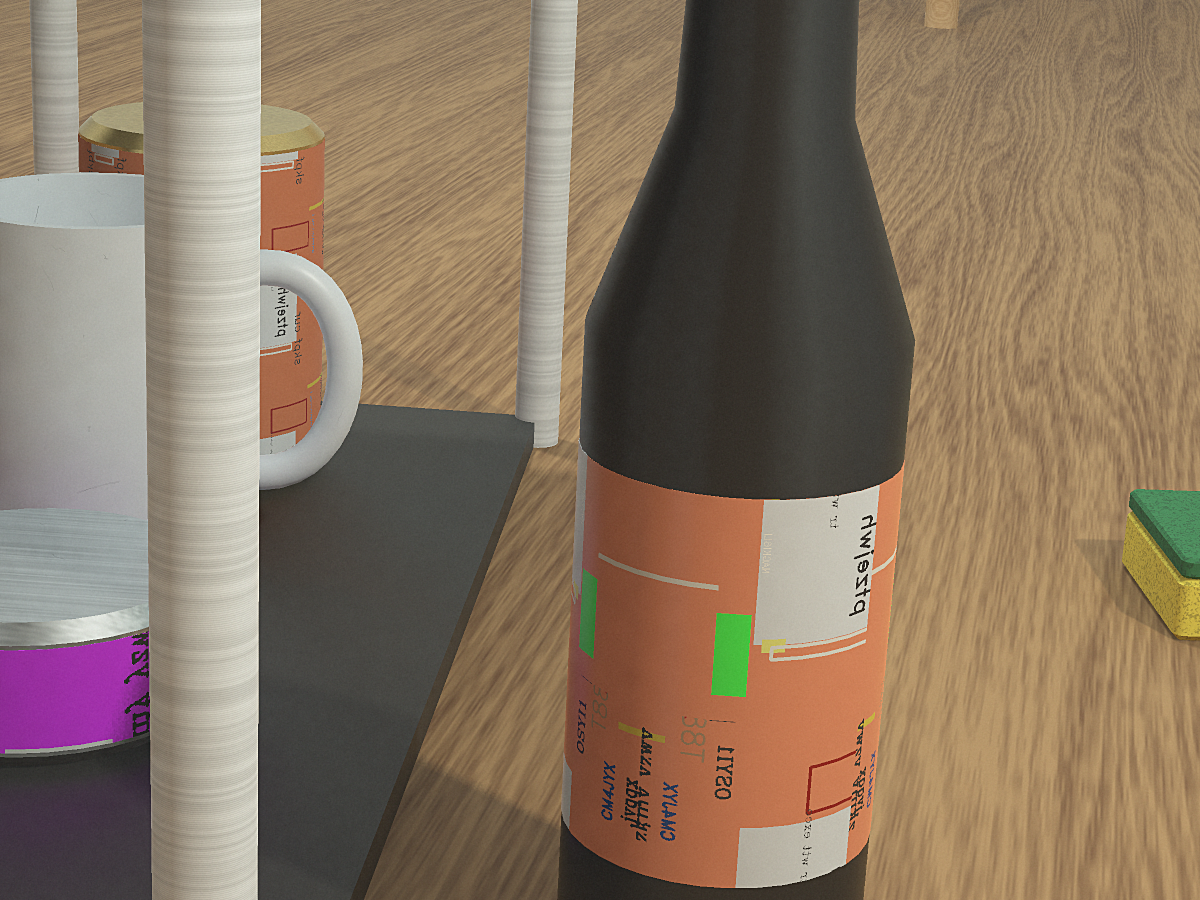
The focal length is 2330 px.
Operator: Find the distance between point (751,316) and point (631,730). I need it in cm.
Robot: 8.1cm
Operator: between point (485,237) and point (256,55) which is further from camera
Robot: point (485,237)
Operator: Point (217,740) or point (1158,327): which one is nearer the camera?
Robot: point (217,740)
